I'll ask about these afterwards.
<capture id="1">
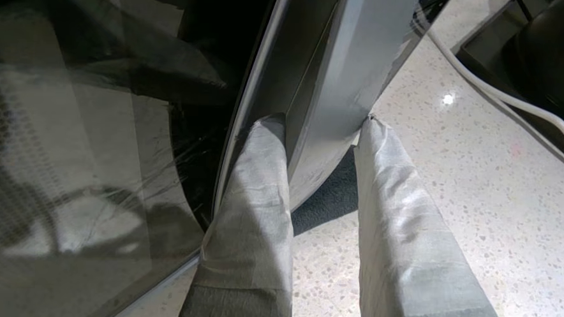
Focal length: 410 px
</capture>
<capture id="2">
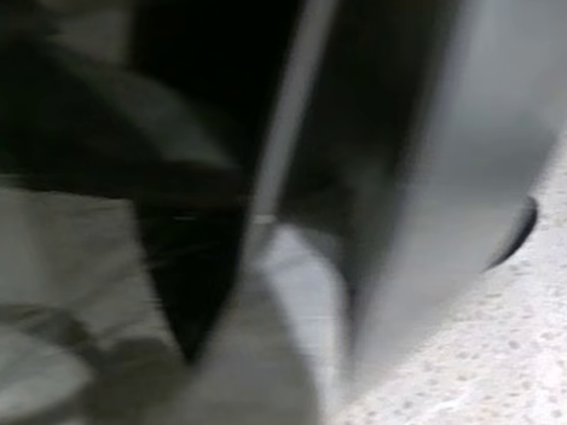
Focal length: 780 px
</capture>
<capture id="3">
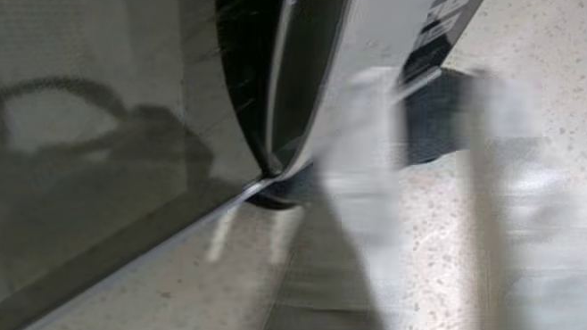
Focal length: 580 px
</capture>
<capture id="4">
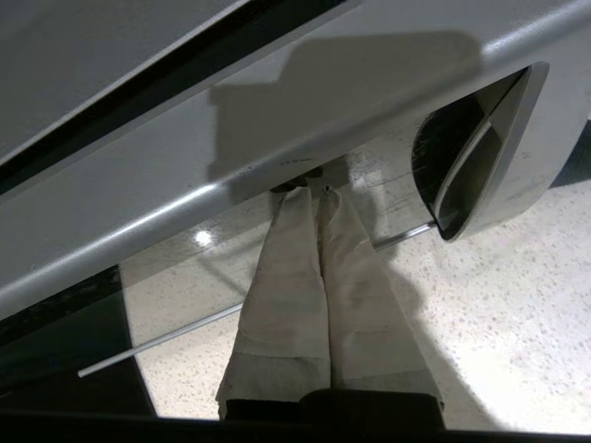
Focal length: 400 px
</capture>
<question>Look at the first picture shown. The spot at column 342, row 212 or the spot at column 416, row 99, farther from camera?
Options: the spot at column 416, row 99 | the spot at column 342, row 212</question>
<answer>the spot at column 416, row 99</answer>
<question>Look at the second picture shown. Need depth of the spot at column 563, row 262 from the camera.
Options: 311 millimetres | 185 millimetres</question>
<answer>311 millimetres</answer>
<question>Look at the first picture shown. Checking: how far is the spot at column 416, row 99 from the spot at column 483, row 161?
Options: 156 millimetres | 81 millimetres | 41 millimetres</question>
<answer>81 millimetres</answer>
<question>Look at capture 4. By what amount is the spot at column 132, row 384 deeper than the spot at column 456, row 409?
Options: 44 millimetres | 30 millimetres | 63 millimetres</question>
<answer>63 millimetres</answer>
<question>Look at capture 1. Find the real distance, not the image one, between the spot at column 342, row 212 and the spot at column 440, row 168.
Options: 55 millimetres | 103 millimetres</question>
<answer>103 millimetres</answer>
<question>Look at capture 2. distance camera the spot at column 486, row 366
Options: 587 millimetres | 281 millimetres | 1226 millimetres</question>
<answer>281 millimetres</answer>
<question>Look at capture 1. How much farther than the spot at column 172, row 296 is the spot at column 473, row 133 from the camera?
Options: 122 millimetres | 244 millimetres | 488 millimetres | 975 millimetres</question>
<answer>122 millimetres</answer>
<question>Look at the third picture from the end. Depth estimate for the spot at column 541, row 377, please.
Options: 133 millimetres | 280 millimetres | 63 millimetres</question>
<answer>280 millimetres</answer>
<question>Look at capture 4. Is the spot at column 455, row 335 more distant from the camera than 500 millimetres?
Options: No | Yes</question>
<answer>No</answer>
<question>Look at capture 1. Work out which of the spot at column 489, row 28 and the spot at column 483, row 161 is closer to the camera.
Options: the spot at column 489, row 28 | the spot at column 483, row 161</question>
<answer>the spot at column 483, row 161</answer>
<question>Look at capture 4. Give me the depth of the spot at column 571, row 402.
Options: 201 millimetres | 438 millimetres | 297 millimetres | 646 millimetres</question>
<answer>297 millimetres</answer>
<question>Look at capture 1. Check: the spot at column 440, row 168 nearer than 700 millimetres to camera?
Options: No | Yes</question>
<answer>Yes</answer>
